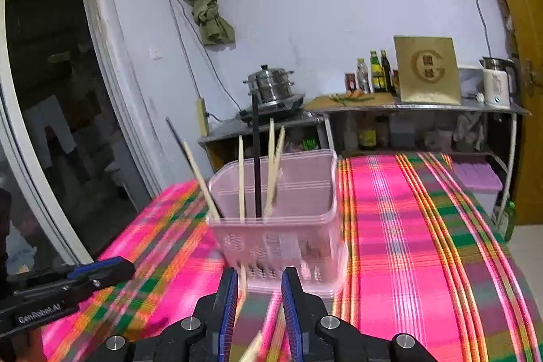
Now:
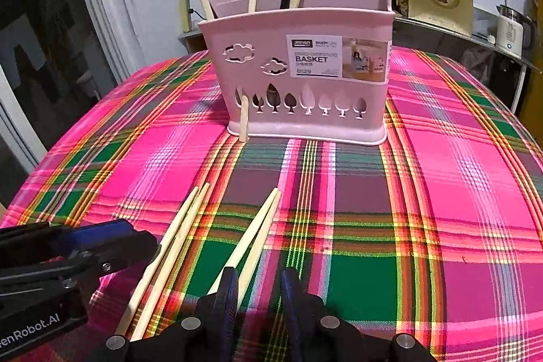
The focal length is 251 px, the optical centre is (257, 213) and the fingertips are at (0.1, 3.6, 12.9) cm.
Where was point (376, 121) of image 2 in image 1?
[331, 280]
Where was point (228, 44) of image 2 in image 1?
[226, 235]
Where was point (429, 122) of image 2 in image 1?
[383, 261]
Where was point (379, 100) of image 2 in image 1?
[330, 268]
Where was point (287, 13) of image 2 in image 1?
[260, 223]
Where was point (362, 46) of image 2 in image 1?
[311, 241]
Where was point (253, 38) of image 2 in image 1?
[242, 235]
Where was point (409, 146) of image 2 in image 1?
[356, 293]
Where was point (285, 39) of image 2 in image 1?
[262, 237]
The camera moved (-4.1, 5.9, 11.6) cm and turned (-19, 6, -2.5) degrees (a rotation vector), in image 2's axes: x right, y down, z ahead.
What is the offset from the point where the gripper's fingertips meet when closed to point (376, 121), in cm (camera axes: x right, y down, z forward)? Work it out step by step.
Same point in image 1: (331, 280)
Lens distortion: too large to triangulate
Depth ~ 17.3 cm
Right of the camera ~ 9.4 cm
Down from the camera ~ -7.3 cm
From the fingertips = (right, down, depth) - fingertips = (9.4, -7.3, 17.3) - (0.1, 3.6, 12.9) = (9.3, -10.9, 4.4) cm
If I closed now, would that point be between the fingertips? no
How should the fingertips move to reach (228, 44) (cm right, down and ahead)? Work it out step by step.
Same point in image 1: (226, 235)
Lens distortion: too large to triangulate
Depth ~ 15.6 cm
Right of the camera ~ -2.2 cm
Down from the camera ~ -12.7 cm
From the fingertips = (right, down, depth) - fingertips = (-2.2, -12.7, 15.6) - (0.1, 3.6, 12.9) = (-2.3, -16.3, 2.7) cm
If I closed now, would that point be between the fingertips? no
